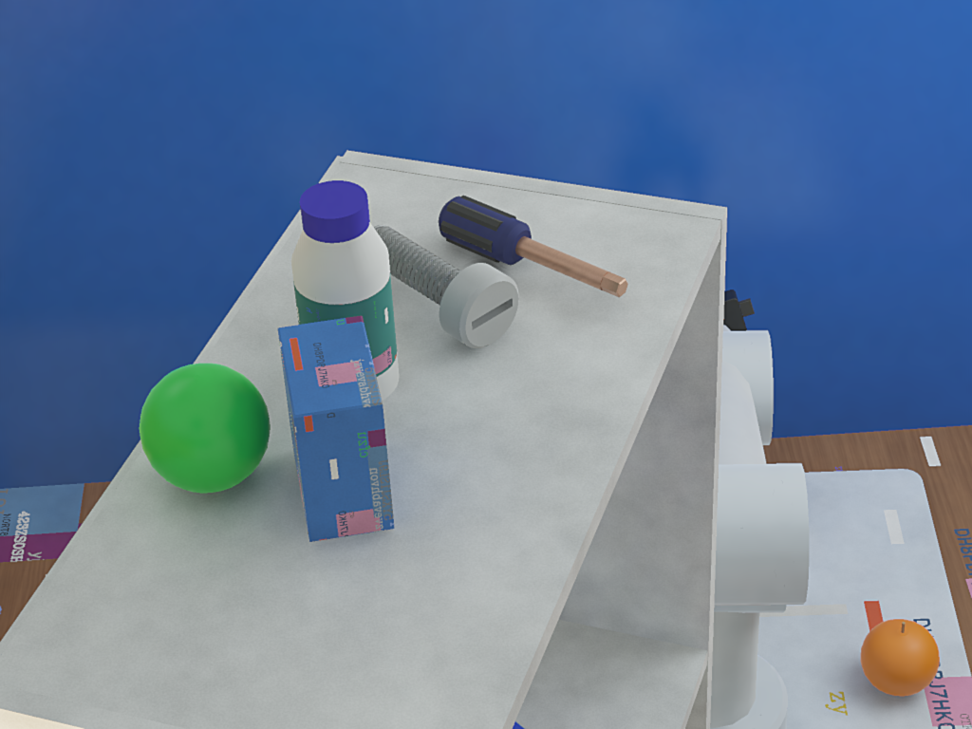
Question: Between the box seen at [337, 428] and the bolt seen at [458, 294], what's the distance, in cm? Digits only.
Answer: 13.9

Question: Is it the surface at [663, 457] or the ball seen at [204, 427] that's closer to the camera?
Answer: ball seen at [204, 427]

Question: Please report the distance between the lens and the box seen at [337, 428]. [cm] Digits only.
Answer: 88.5

